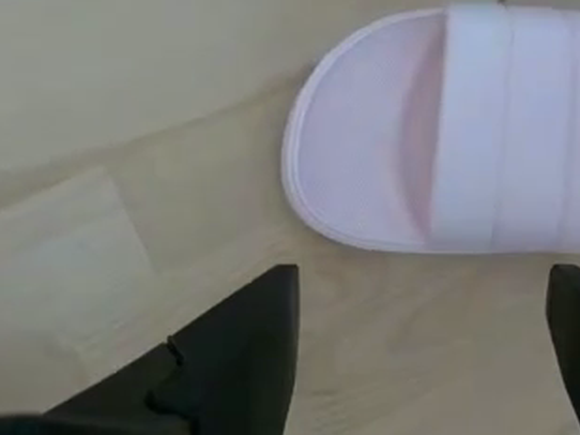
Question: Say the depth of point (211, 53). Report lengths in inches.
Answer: Point (211, 53) sits about 9.7 in away.

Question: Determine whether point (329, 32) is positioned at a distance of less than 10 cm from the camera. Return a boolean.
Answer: False

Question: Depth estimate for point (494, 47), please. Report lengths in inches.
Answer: Depth: 8.2 in.

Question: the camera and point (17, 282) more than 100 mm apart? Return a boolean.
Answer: True

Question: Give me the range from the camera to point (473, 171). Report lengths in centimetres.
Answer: Close to 20.7 cm.

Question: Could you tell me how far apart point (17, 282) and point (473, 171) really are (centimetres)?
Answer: Straight line: 17.2 cm.

